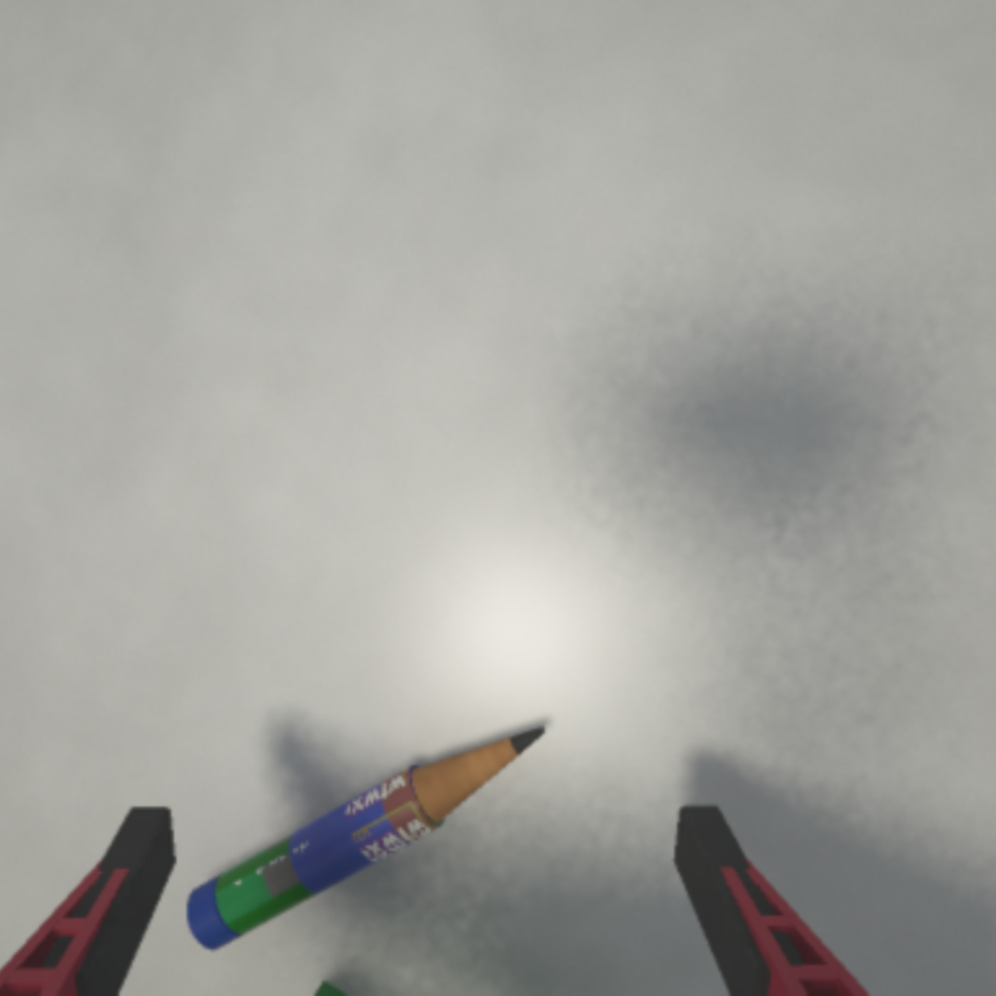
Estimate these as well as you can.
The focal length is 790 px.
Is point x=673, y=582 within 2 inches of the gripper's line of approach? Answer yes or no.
No.
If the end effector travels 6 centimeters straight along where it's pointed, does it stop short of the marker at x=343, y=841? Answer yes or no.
No.
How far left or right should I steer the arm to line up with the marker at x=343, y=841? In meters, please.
0.019 meters left.
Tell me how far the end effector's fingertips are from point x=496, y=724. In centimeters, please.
4.5 centimeters.
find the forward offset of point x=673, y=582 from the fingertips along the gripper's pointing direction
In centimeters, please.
4.4 centimeters.
